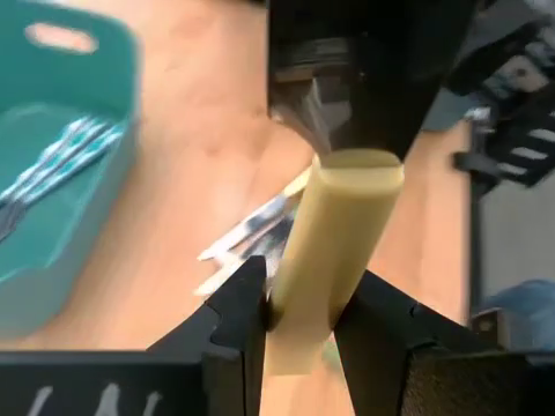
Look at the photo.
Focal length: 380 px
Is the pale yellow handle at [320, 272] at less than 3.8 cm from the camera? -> No
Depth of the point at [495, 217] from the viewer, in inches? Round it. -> About 58 in from the camera.
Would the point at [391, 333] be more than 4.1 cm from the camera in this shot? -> Yes
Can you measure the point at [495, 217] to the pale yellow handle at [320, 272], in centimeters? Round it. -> ~162 cm
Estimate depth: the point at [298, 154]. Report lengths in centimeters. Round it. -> Approximately 43 cm.
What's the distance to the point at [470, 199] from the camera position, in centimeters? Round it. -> That's 44 cm.
